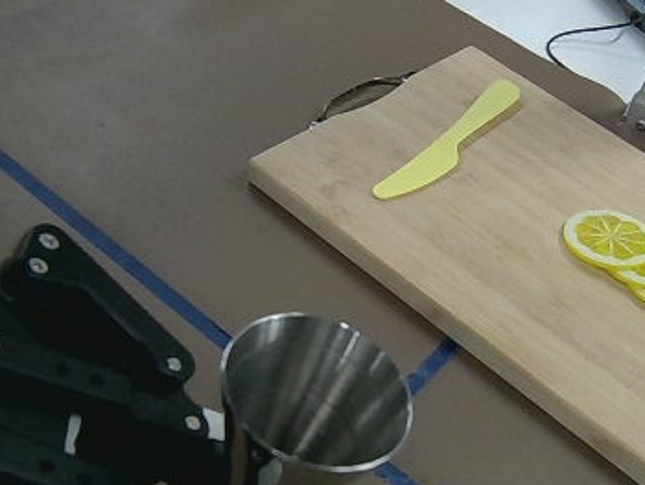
<question>Give me the range from the camera to the point at (91, 78). [inches] Roughly is fine.</question>
<answer>24</answer>
<question>Guess how far the point at (246, 30) is from the lens. [inches] Roughly is fine.</question>
<answer>26</answer>
<question>quick q: the point at (360, 224) under 10 in from the cam? Answer yes or no.</question>
<answer>no</answer>
<question>Between the point at (550, 447) and the point at (312, 236), what's the distance in inches? Roughly is fine.</question>
<answer>7</answer>
<question>Depth reading at the point at (93, 273) in inches? Roughly is fine.</question>
<answer>10</answer>
<question>From where the camera sits, does the point at (550, 447) lie nearer than the point at (312, 236)? Answer yes or no.</question>
<answer>yes</answer>
<question>Estimate depth: the point at (644, 417). [inches] Roughly is fine.</question>
<answer>17</answer>
